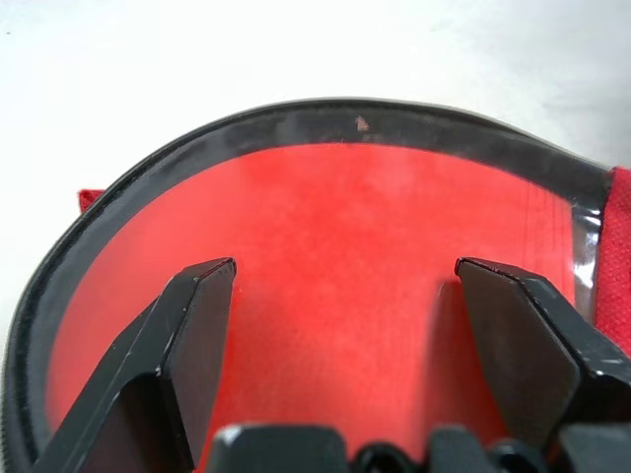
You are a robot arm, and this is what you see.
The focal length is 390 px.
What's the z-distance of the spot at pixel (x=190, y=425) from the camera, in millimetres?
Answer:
Maybe 65 mm.
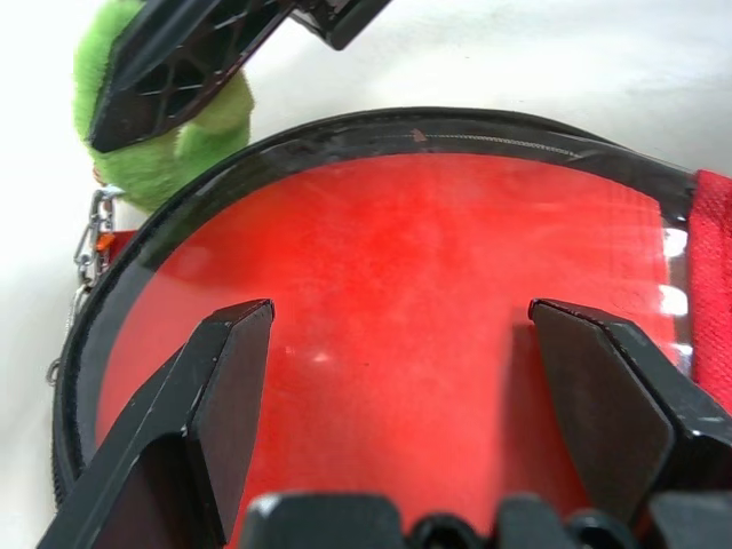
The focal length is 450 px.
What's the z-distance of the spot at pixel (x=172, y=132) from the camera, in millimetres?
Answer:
Maybe 133 mm.
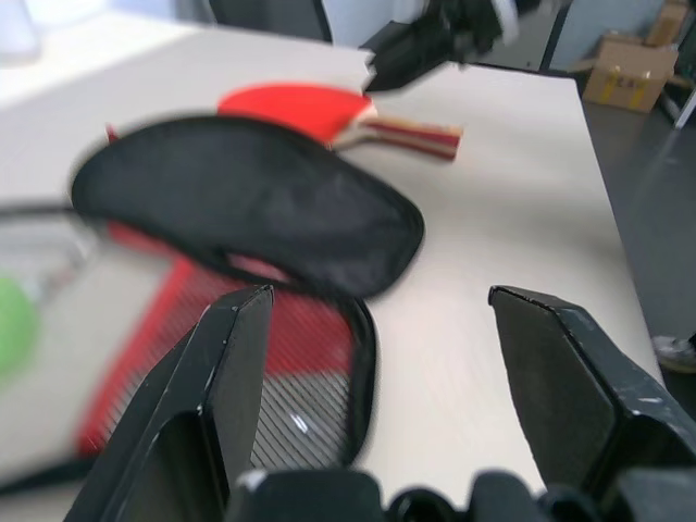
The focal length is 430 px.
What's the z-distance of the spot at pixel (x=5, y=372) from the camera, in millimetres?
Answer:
Maybe 205 mm.
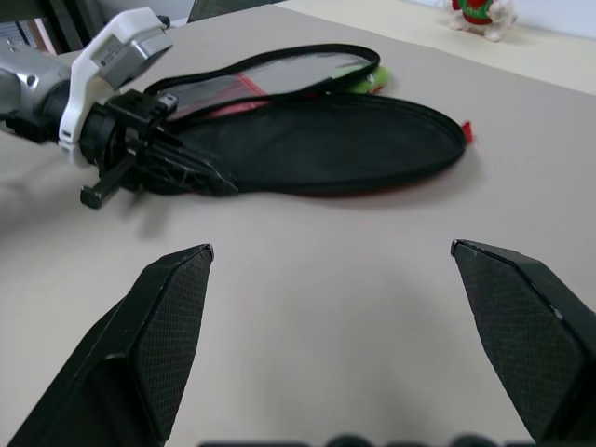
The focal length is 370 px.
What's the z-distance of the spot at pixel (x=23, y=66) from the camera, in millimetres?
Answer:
Maybe 253 mm.
